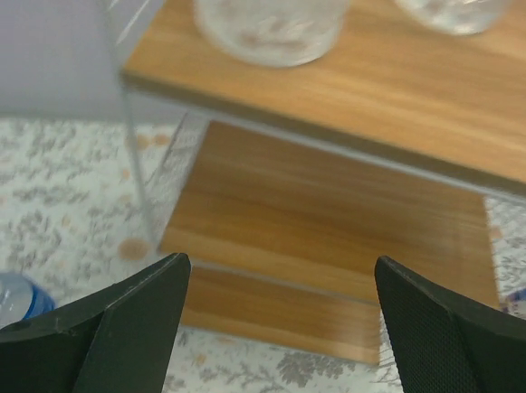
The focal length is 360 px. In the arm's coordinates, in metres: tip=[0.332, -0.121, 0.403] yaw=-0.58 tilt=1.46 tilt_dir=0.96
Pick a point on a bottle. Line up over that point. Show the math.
Bottle: at (23, 300)
Spot straight below the gripper: (218, 387)
Error right in the image: about -0.184 m
Error up in the image: about 0.041 m
Image right, in the arm's axes = (cos(yaw), sin(yaw)) = (cos(-0.58), sin(-0.58)) = (0.836, -0.548)
Image up, in the arm's axes = (-sin(yaw), cos(yaw)) = (0.548, 0.836)
Move = error right * image right + error up * image up = -0.184 * (0.836, -0.548) + 0.041 * (0.548, 0.836) = (-0.131, 0.135) m
New position = tip + move = (0.332, -0.121) + (-0.131, 0.135) = (0.201, 0.014) m
Length of the move = sqrt((-0.131)^2 + 0.135^2) = 0.188 m
Already lined up (within 0.02 m)? 0.188 >= 0.02, so no
